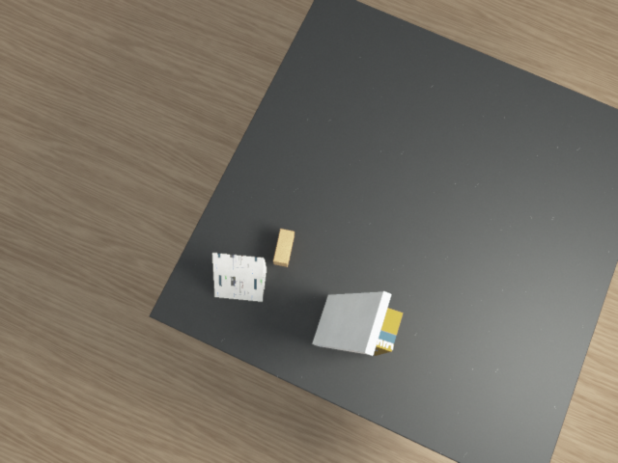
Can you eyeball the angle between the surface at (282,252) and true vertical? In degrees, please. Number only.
90
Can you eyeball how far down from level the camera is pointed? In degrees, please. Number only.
76
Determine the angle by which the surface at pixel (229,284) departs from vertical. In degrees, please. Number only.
32
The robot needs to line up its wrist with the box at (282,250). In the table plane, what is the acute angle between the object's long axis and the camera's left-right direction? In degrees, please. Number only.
79
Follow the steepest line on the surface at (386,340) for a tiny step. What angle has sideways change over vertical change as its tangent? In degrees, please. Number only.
90
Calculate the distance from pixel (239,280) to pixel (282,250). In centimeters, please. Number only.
9
